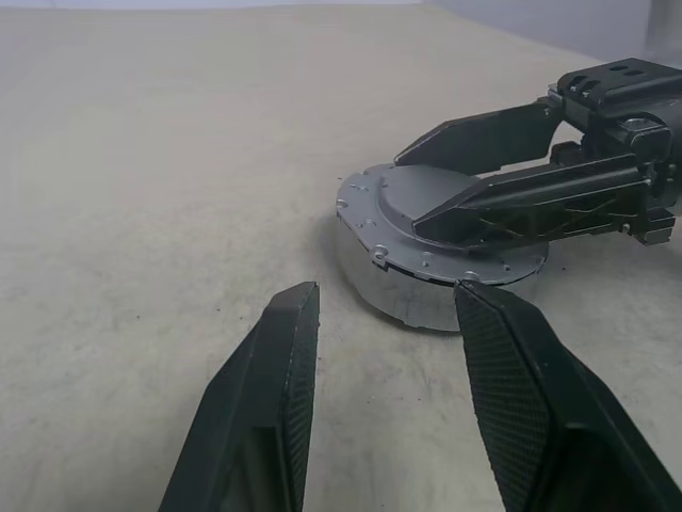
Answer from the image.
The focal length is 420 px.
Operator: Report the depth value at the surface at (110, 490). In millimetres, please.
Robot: 114 millimetres
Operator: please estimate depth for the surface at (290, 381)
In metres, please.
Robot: 0.066 metres
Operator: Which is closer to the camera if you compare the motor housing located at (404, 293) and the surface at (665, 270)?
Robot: the motor housing located at (404, 293)
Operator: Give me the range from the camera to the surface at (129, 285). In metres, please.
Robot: 0.172 metres
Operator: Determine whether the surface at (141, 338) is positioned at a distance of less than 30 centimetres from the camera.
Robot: yes
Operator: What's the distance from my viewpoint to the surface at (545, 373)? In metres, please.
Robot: 0.064 metres
